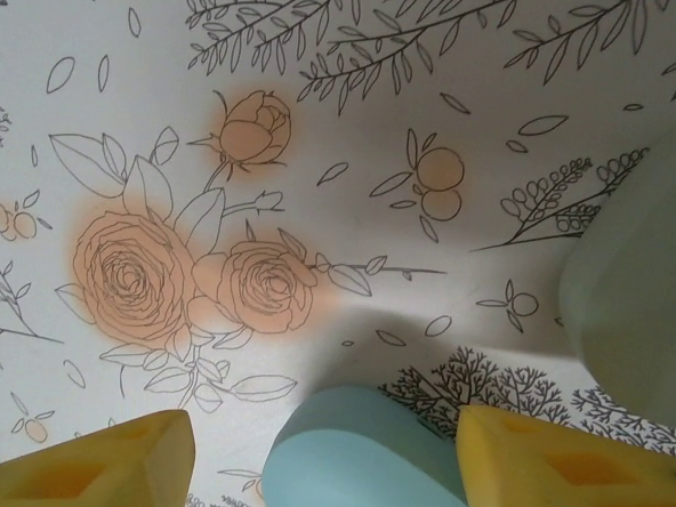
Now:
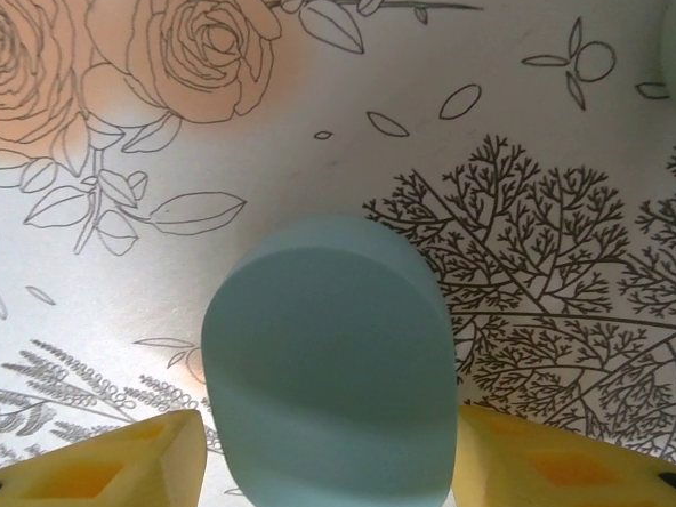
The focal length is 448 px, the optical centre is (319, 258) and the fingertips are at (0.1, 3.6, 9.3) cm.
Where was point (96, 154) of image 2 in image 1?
[195, 349]
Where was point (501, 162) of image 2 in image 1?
[471, 363]
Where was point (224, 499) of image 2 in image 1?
out of view
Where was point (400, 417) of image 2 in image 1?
out of view
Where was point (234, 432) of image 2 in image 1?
out of view
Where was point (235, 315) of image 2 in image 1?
[291, 473]
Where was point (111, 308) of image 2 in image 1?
[202, 448]
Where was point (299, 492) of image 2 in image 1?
out of view
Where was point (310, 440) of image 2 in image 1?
out of view
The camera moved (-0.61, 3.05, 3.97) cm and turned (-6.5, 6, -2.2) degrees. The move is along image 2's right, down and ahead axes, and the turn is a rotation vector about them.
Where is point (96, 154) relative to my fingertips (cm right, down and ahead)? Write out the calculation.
Same point in image 1: (195, 349)
Lens distortion: small
Corrected for the turn = (195, 349) rotated by (6.5, -6, 2.2) degrees = (143, 294)
Disparity in y = 294 - 154 = 140 px
Pixels from centre = 294 - 258 = 36 px
Depth = (focal length · move down - pixels from centre · move ahead) / disparity = (448 · 3.05 - 36 · 3.97) / 140 = (1366.4 - 142.92) / 140 = 1223.48 / 140 = 8.7 cm
Right of the camera = (x - centre x) · depth / focal length = (96 - 319) · 8.7 / 448 = -4.3 cm
Down from the camera = (y - centre y) · depth / focal length = (154 - 258) · 8.7 / 448 = -2.0 cm
Offset = (right, down, depth) - fingertips = (-4.3, -2.0, 8.7) - (0.1, 3.6, 9.3) = (-4.4, -5.6, -0.6) cm
Between the fingers? no
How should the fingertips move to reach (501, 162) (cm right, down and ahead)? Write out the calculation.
Same point in image 1: (471, 363)
Lens distortion: small
Corrected for the turn = (471, 363) rotated by (6.5, -6, 2.2) degrees = (415, 313)
Disparity in y = 313 - 162 = 151 px
Pixels from centre = 313 - 258 = 55 px
Depth = (focal length · move down - pixels from centre · move ahead) / disparity = (448 · 3.05 - 55 · 3.97) / 151 = (1366.4 - 218.35) / 151 = 1148.05 / 151 = 7.6 cm
Right of the camera = (x - centre x) · depth / focal length = (501 - 319) · 7.6 / 448 = 3.1 cm
Down from the camera = (y - centre y) · depth / focal length = (162 - 258) · 7.6 / 448 = -1.6 cm
Offset = (right, down, depth) - fingertips = (3.1, -1.6, 7.6) - (0.1, 3.6, 9.3) = (3.0, -5.2, -1.7) cm
Between the fingers? no
